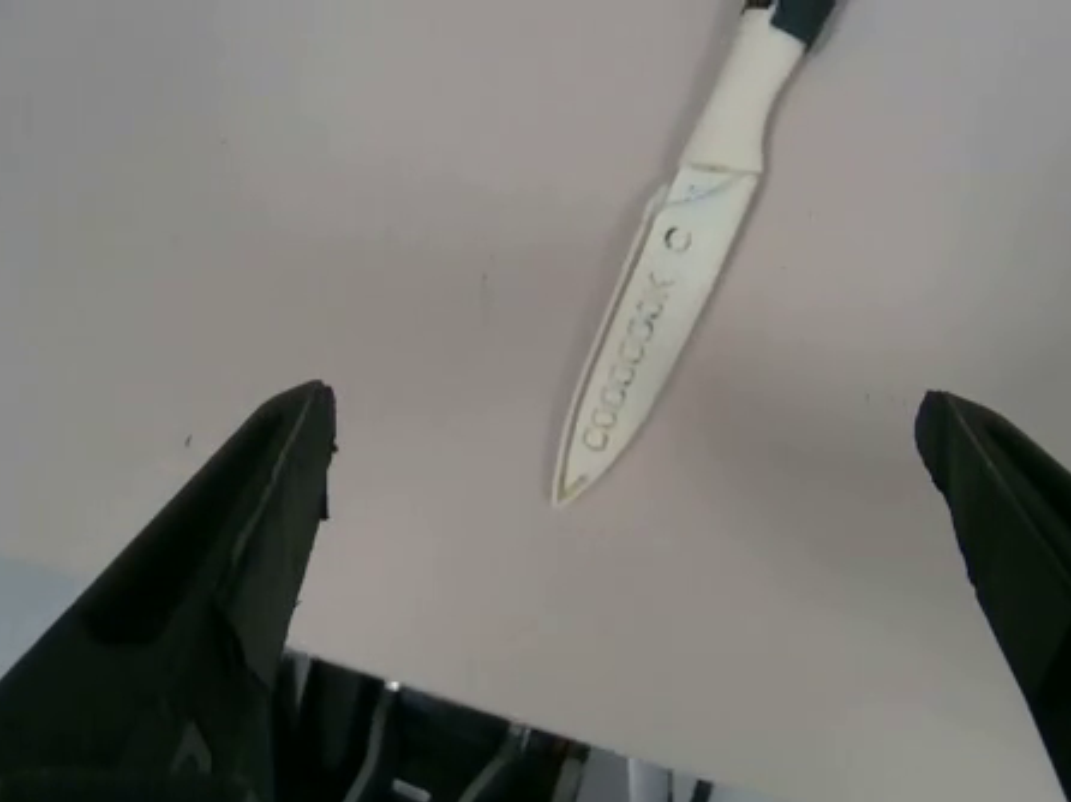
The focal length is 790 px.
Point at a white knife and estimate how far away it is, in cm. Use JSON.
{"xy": [654, 325], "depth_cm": 24.9}
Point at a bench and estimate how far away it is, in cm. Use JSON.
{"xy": [169, 217], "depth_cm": 27.9}
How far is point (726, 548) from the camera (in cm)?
25.0
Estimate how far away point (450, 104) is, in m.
0.261
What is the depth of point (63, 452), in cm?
28.8
